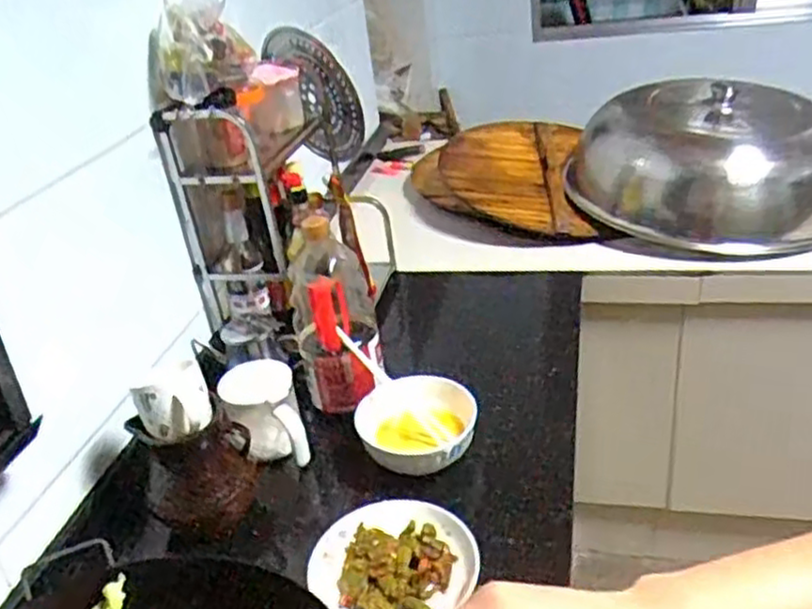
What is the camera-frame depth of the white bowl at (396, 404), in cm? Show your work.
Opposite edges: (353, 423), (476, 423)
True size across the line of sight ~ 16.1 cm
Apparent size = 476 - 353 = 123 px
Focal length ~ 740 px
Distance = focal length * true size / apparent size = 740 * 16.1 / 123 = 96.9 cm
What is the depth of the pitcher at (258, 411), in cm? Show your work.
Opposite edges: (249, 361), (272, 461)
True size across the line of sight ~ 14.0 cm
Apparent size = sqrt((272 - 249)**2 + (461 - 361)**2) = 103 px
Distance = focal length * true size / apparent size = 740 * 14.0 / 103 = 100.6 cm
